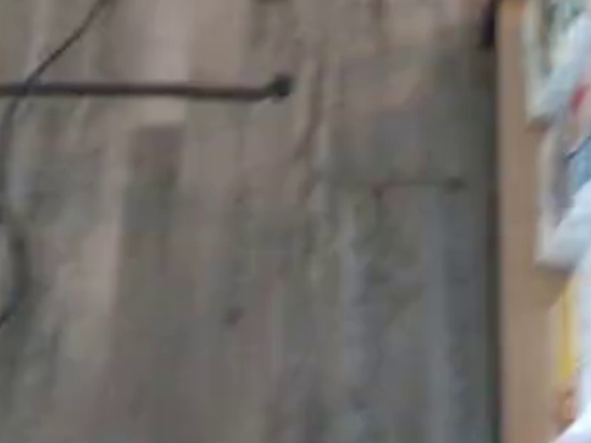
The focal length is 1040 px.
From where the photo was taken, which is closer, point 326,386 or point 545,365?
point 545,365

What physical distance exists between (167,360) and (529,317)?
1.216 ft

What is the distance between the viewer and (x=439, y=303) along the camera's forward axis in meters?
1.09

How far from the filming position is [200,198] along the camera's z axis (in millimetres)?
1156

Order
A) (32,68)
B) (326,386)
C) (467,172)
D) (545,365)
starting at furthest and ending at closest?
(32,68)
(467,172)
(326,386)
(545,365)

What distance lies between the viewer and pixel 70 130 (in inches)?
47.28

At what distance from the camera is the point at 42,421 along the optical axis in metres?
1.06

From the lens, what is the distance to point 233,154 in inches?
46.26

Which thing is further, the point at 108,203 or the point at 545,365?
the point at 108,203

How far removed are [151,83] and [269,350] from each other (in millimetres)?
353

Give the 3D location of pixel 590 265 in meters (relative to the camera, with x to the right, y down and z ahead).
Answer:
(0.237, 0.036, 0.827)

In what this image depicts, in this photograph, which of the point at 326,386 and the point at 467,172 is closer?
the point at 326,386

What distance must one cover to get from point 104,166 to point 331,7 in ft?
1.07

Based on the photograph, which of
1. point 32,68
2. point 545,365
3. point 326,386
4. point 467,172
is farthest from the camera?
point 32,68

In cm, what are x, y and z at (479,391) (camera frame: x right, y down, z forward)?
(18.7, 17.4, 105.0)

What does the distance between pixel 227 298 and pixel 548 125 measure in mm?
381

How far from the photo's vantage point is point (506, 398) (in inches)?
38.35

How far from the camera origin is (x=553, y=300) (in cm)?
100.9

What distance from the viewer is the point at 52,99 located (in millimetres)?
1218

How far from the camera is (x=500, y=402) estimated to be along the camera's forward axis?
3.312 ft

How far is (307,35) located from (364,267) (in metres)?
0.30

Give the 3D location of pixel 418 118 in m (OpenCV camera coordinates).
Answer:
(0.140, -0.117, 1.179)

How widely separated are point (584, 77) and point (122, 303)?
526 mm
